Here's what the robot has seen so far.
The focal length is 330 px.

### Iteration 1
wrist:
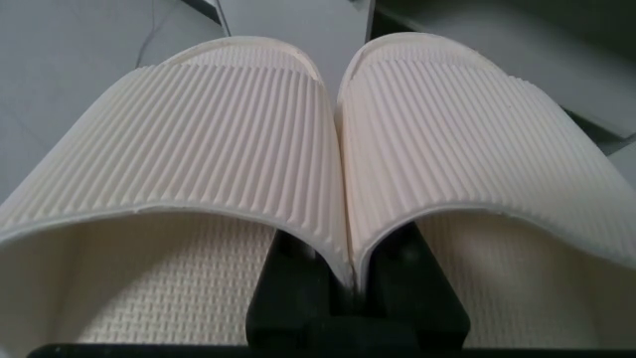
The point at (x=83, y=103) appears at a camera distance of 110 cm.

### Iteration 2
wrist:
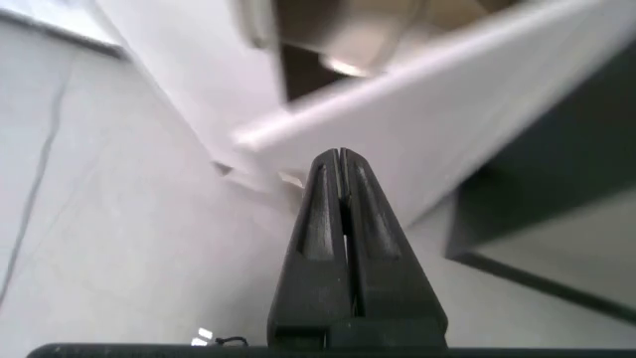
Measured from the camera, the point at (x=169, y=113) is 106 cm away.
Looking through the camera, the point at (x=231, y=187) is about 96 cm away.
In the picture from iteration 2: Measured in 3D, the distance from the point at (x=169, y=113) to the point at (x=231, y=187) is 35 cm.
